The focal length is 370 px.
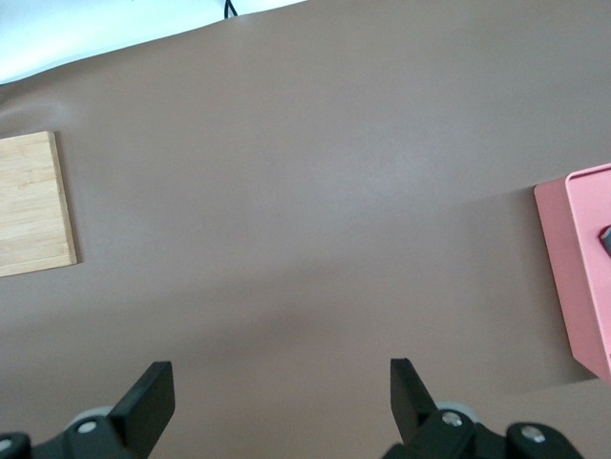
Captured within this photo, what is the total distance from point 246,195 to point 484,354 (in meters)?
0.49

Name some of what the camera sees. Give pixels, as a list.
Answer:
- cloth (606,240)

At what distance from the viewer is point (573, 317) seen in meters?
0.58

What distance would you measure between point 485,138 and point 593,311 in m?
0.30

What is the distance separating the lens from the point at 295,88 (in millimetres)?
629

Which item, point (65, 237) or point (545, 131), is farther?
point (65, 237)

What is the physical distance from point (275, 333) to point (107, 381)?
1.063ft

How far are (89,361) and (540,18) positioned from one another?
0.98 m

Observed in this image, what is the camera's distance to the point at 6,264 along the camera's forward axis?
659 mm

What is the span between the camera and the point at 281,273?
641 mm

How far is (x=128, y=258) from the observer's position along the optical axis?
0.66 m

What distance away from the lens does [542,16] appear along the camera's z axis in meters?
0.60

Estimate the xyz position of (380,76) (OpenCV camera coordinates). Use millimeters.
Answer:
(122, -259, 619)

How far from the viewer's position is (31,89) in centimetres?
66.2

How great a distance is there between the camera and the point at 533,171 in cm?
60.7

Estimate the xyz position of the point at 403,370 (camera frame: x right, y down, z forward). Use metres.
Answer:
(0.035, 0.052, 0.136)
